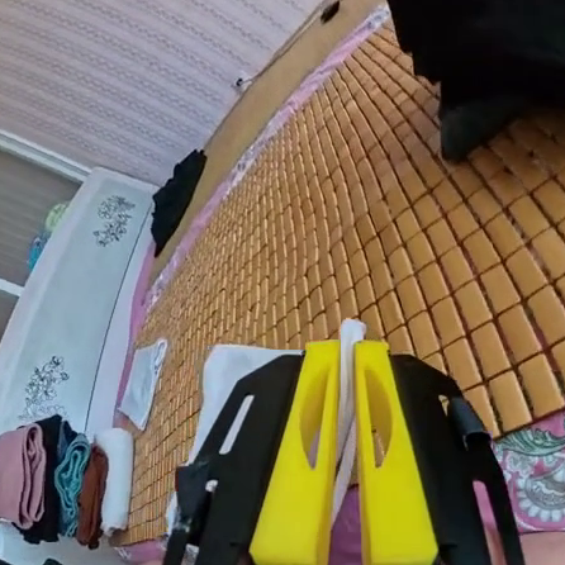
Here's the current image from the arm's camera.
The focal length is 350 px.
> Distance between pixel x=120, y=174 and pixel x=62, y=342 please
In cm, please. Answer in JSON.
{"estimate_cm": 110.7}
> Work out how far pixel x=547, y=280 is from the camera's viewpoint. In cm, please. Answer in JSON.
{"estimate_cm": 19.1}
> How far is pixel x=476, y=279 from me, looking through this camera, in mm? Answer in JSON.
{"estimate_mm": 241}
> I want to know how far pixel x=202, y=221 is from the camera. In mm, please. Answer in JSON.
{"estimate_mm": 1118}
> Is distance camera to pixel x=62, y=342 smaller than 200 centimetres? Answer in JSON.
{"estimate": true}
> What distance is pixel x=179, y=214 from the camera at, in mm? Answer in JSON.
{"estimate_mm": 1508}
